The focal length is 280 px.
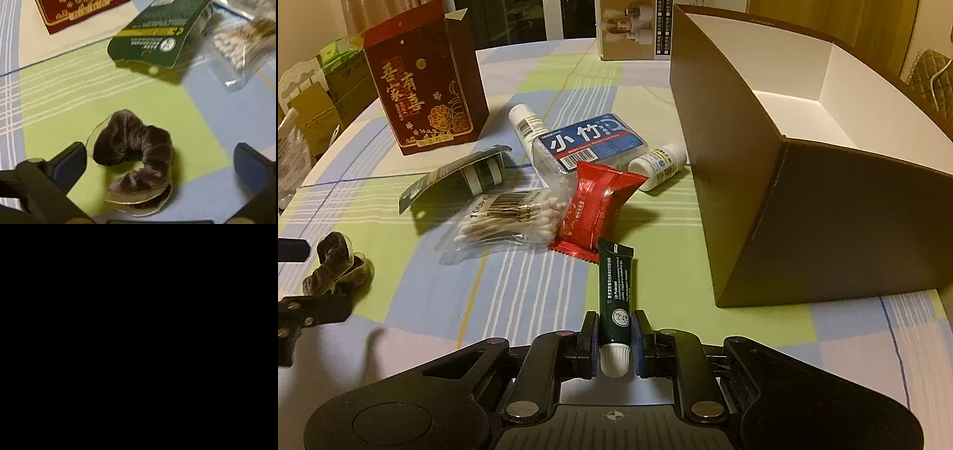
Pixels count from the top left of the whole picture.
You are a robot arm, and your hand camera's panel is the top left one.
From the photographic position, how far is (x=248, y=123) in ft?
0.687

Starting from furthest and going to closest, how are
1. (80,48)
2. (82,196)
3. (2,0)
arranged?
(2,0)
(80,48)
(82,196)

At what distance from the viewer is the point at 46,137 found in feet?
0.755

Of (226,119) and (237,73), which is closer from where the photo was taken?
(226,119)

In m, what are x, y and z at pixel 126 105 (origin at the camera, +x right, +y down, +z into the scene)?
(-0.010, -0.006, 0.237)

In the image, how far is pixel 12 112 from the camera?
250 millimetres

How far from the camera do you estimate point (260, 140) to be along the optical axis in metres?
0.200

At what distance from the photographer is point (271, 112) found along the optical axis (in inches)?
8.29

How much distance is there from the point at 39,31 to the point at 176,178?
0.775ft

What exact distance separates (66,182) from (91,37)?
205 millimetres

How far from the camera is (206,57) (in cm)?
25.3

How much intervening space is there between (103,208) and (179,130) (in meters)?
0.084

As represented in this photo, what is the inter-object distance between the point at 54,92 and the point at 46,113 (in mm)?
22

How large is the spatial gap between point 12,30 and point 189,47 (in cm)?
22.8

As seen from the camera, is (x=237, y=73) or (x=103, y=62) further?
(x=103, y=62)

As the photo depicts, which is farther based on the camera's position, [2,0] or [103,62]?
[2,0]

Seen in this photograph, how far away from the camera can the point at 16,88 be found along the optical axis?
0.267m

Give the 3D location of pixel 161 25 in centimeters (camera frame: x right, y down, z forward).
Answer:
(2.2, -8.1, 25.0)

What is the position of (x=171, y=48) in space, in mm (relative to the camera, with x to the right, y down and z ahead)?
(28, -53, 224)

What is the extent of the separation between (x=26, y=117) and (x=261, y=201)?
22.3cm

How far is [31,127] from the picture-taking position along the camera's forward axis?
0.781ft

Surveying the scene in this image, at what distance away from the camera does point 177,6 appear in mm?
263

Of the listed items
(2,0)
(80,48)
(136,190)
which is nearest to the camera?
(136,190)
